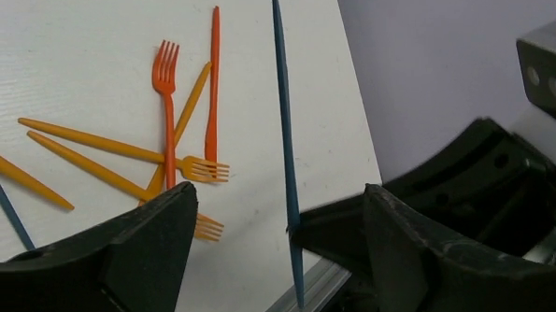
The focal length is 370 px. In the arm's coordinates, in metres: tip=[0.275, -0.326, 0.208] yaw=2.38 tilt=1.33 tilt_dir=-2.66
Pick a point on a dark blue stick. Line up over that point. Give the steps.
Dark blue stick: at (292, 225)
Going straight down, the gripper lands at: (67, 217)
Gap right in the image ≈ 0.049 m
Gap up in the image ≈ -0.009 m
Image right, in the arm's axes = (cos(yaw), sin(yaw)) = (cos(2.38), sin(2.38)) = (-0.724, 0.690)
Image up, in the arm's axes = (-sin(yaw), cos(yaw)) = (-0.690, -0.724)
Move = gap right × image right + gap up × image up = 0.049 × (-0.724, 0.690) + (-0.009) × (-0.690, -0.724) = (-0.029, 0.040) m
New position = tip + move = (0.275, -0.326) + (-0.029, 0.040) = (0.246, -0.286) m
Distance to move = √((-0.029)² + 0.040²) = 0.049 m
Lined up already (within 0.02 m)? 0.049 ≥ 0.02, so no
